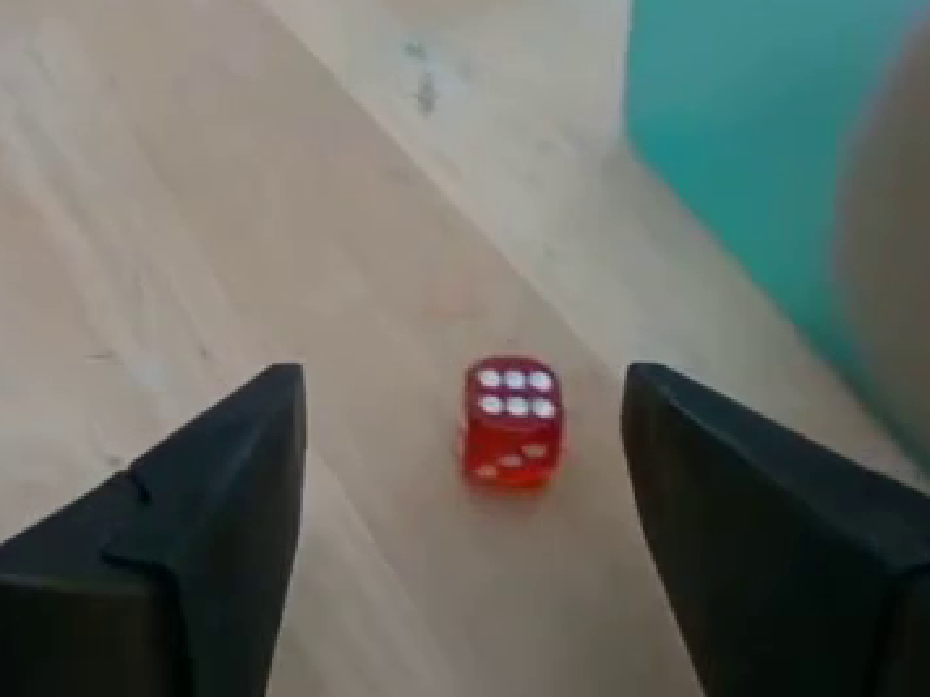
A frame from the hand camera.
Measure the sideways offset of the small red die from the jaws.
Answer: 0.3 in right
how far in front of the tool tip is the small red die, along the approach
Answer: 0.4 in
